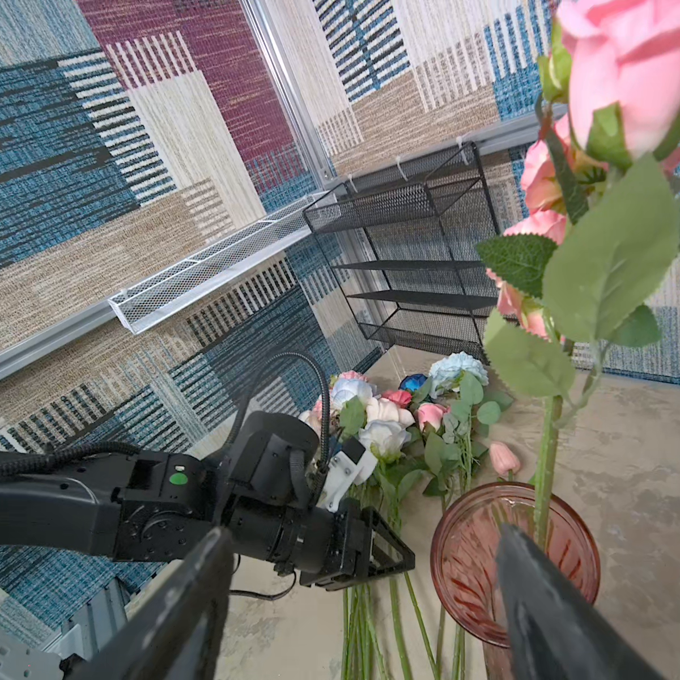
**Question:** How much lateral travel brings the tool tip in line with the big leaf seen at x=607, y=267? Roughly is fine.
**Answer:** 10 centimeters to the right

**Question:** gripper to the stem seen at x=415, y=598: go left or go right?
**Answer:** Right

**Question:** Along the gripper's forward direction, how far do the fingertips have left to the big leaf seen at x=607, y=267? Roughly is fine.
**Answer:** Approximately 10 centimeters

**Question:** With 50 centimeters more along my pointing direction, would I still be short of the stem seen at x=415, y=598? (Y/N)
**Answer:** N

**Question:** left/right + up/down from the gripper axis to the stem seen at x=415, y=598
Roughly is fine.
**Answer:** 6 centimeters to the right, 37 centimeters down

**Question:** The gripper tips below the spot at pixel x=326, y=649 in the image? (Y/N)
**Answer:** N

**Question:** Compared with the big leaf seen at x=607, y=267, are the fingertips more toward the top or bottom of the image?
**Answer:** Bottom

